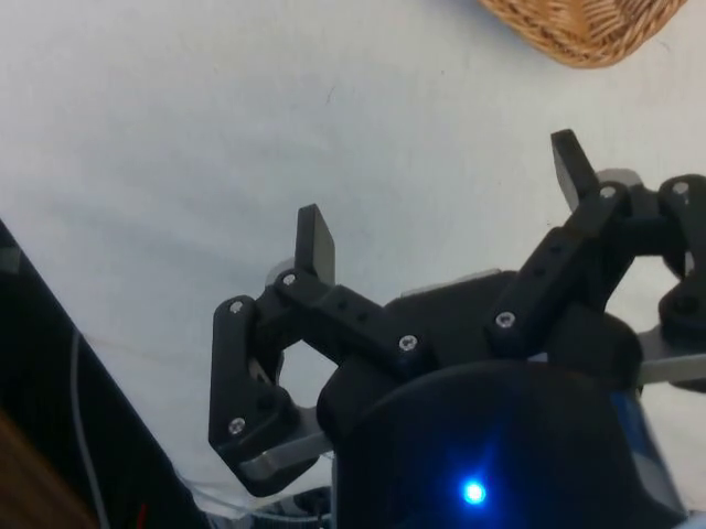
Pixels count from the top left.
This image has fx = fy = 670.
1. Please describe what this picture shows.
The picture shows a black robotic gripper with its fingers open above a white surface, with part of a woven wicker basket visible at the top edge and a dark area at the lower left.
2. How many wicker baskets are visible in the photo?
One wicker basket is visible.
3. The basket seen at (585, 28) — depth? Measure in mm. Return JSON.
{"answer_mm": 398}
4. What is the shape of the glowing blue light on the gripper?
The glowing blue light is round.
